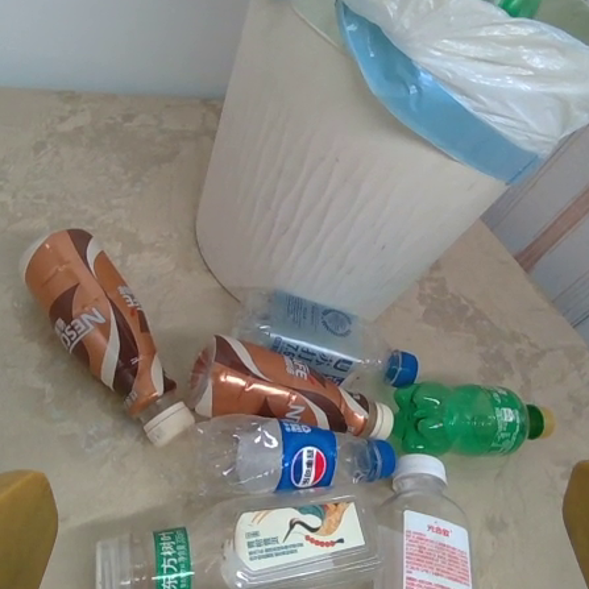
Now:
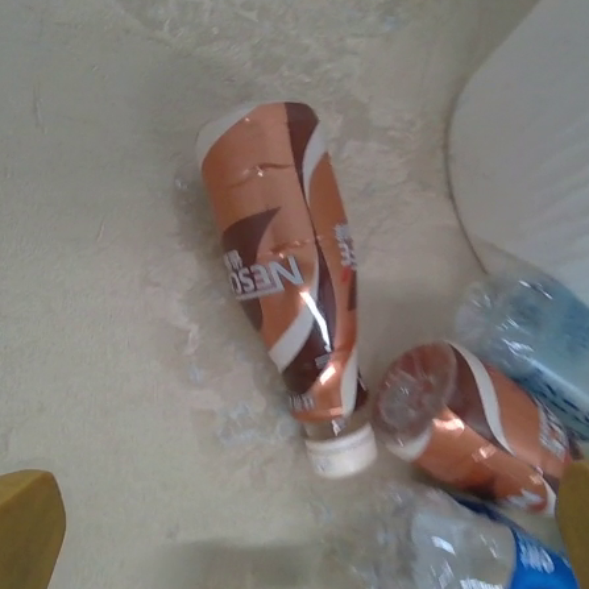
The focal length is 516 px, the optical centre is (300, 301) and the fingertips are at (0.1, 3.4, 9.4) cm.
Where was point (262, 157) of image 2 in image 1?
[59, 260]
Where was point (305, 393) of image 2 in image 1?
[130, 391]
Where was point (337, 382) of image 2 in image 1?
[148, 375]
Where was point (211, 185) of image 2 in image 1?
[33, 287]
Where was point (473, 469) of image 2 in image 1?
[250, 398]
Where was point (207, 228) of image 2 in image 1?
[42, 325]
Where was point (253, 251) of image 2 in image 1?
[69, 313]
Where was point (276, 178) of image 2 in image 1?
[71, 268]
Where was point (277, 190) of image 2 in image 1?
[73, 274]
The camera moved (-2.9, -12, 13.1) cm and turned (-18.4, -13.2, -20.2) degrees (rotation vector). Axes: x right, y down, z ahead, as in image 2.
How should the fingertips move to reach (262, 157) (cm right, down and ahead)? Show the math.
Match in image 1: (59, 260)
Lens distortion: small
With the camera's turn undone = (59, 260) rotated by (18.4, 13.2, 20.2) degrees = (232, 30)
Disparity in y = 30 - 157 = -127 px
Pixels from centre = 30 - 301 = -271 px
Depth = (focal length * move down - pixels from centre * move ahead) / disparity = (516 * (-12) - (-271) * 13.1) / (-127) = (-6192 - (-3550.1)) / (-127) = -2641.9 / (-127) = 20.8 cm
Right of the camera = (x - centre x) * depth / focal length = (262 - 300) * 20.8 / 516 = -1.5 cm
Down from the camera = (y - centre y) * depth / focal length = (157 - 301) * 20.8 / 516 = -5.8 cm
From the fingertips = (right, down, depth) - fingertips = (-1.5, -5.8, 20.8) - (0.1, 3.4, 9.4) = (-1.6, -9.2, 11.4) cm
Between the fingers? no
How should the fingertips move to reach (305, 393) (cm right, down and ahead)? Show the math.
Match in image 1: (130, 391)
Lens distortion: small
With the camera's turn undone = (130, 391) rotated by (18.4, 13.2, 20.2) degrees = (261, 185)
Disparity in y = 185 - 393 = -208 px
Pixels from centre = 185 - 301 = -116 px
Depth = (focal length * move down - pixels from centre * move ahead) / disparity = (516 * (-12) - (-116) * 13.1) / (-208) = (-6192 - (-1519.6)) / (-208) = -4672.4 / (-208) = 22.5 cm
Right of the camera = (x - centre x) * depth / focal length = (305 - 300) * 22.5 / 516 = 0.2 cm
Down from the camera = (y - centre y) * depth / focal length = (393 - 301) * 22.5 / 516 = 4.0 cm
From the fingertips = (right, down, depth) - fingertips = (0.2, 4.0, 22.5) - (0.1, 3.4, 9.4) = (0.1, 0.6, 13.1) cm
Between the fingers? no
